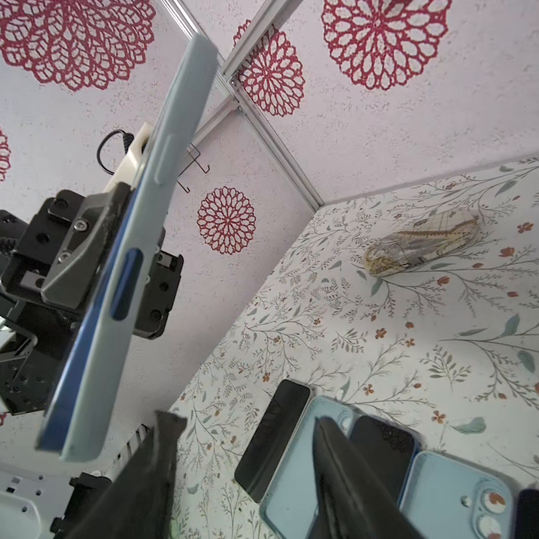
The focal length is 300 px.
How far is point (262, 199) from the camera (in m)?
0.861
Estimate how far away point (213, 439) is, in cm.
50.7
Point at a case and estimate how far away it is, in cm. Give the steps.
Location: (126, 280)
Opposite edges: (63, 460), (211, 42)
Size in the image = sqrt((211 - 63)^2 + (460 - 42)^2) = 443 px
Physical size ≈ 14.3 cm
Distance from the camera = focal length * physical size / size in the image = 300 * 14.3 / 443 = 9.7 cm
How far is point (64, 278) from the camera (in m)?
0.163
